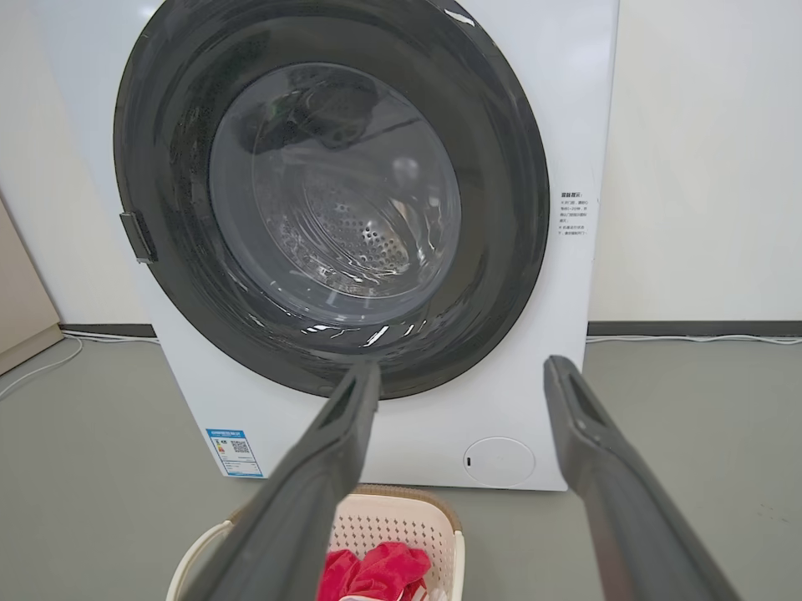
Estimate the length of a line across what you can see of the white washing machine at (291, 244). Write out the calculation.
Real size: about 56.8 cm
Opposite edges: (124, 244), (593, 244)
Apparent size = 593 - 124 = 469 px
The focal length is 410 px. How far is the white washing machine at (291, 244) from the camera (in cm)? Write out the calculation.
Distance from the camera = focal length * real size / apparent size = 410 * 56.8 / 469 = 49.7 cm
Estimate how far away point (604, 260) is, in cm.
102.3
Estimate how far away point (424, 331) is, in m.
0.534
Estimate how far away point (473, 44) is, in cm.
37.5
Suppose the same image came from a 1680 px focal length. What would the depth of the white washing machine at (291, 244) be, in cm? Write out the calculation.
Distance from the camera = focal length * real size / apparent size = 1680 * 56.8 / 469 = 203.5 cm
